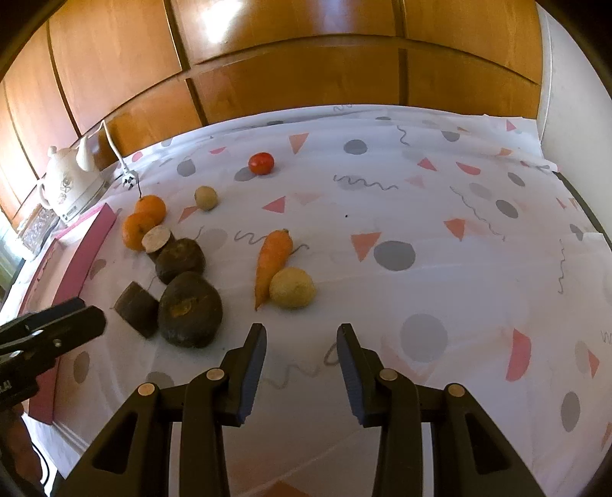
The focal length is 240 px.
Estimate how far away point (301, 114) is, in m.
0.35
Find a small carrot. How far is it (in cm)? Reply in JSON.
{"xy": [275, 252], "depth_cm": 16.0}
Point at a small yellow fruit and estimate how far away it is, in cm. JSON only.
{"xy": [292, 287], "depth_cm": 13.3}
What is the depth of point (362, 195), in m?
0.21
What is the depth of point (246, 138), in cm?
33.7
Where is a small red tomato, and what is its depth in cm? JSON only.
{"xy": [262, 163], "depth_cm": 25.0}
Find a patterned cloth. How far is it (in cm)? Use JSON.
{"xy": [436, 233], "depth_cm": 16.5}
